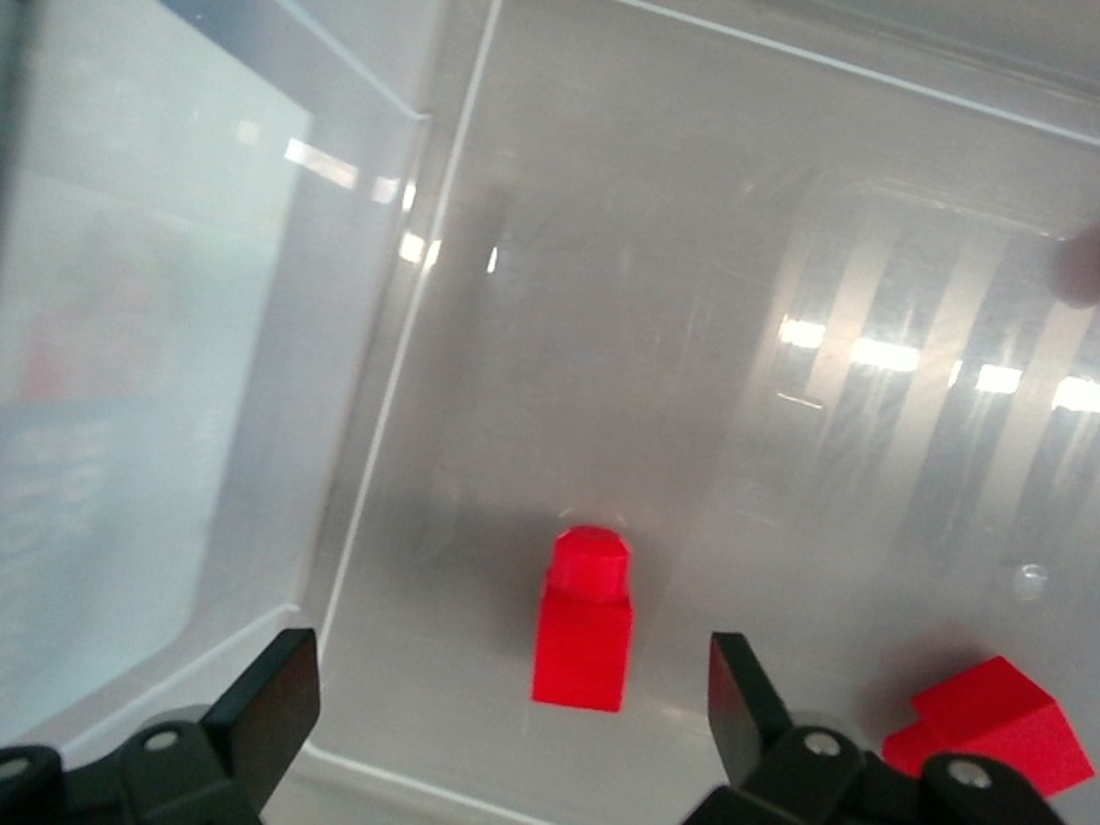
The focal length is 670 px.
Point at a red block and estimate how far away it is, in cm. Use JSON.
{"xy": [586, 614], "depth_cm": 21.8}
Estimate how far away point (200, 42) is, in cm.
18.2
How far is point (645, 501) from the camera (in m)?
0.25
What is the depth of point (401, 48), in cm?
23.2
